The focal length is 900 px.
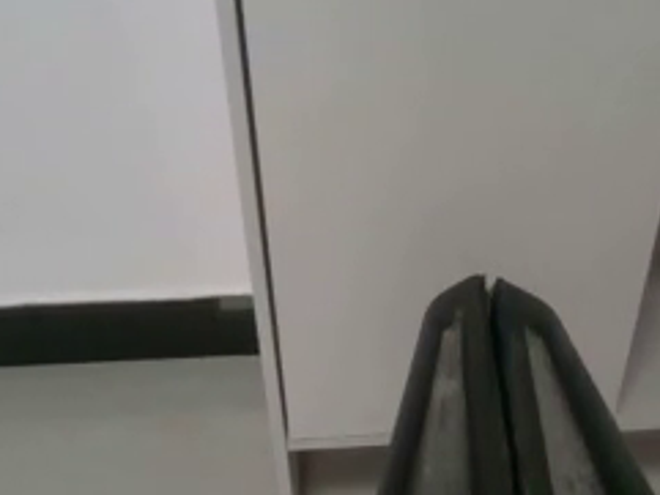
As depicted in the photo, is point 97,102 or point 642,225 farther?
point 97,102

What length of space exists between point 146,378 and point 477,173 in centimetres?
52.2

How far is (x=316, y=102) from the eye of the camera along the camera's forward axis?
48.9 centimetres

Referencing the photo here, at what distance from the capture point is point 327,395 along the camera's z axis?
0.616 meters

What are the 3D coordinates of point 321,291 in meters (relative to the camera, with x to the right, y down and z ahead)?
(-0.004, 0.028, 0.561)

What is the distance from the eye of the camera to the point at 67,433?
34.52 inches

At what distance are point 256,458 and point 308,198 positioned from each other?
1.294 ft

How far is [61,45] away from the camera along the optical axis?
76.9cm

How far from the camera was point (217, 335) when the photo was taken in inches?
36.79

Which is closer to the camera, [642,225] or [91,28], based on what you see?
[642,225]

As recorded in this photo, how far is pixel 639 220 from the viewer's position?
0.548 m

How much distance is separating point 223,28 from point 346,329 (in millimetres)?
212

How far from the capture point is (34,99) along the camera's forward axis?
79.6 centimetres

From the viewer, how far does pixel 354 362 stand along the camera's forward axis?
0.600 meters

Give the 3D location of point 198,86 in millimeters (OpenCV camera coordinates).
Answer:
(-108, -134, 790)

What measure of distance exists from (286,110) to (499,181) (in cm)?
13.2

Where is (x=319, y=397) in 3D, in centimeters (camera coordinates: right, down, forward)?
(-0.7, 10.5, 61.7)

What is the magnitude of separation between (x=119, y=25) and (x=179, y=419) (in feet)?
1.200

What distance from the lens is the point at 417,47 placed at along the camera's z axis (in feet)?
1.558

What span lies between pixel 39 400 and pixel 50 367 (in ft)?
0.131
